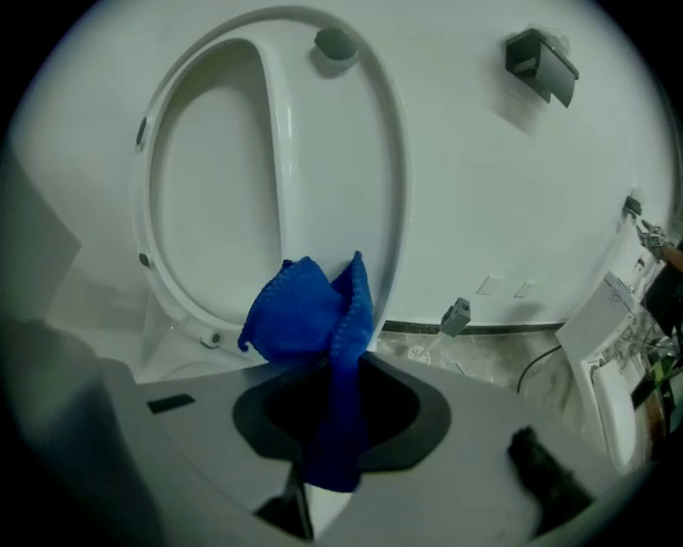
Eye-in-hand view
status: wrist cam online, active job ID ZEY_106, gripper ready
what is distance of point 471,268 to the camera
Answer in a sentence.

Point 471,268 sits about 47.0cm away.

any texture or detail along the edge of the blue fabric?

Yes, there's visible stitching along its edge.

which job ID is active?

ZEY_106

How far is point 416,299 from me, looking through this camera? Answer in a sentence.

Its depth is about 59.4cm.

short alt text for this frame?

Gripper holding cloth near white fixture

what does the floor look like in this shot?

It's greyish and mottled, like stone or tile, with a dark strip where it meets the white wall.

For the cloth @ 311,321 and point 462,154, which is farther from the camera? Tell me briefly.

Point 462,154.

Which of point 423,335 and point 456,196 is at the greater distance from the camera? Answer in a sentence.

The farther one is point 423,335.

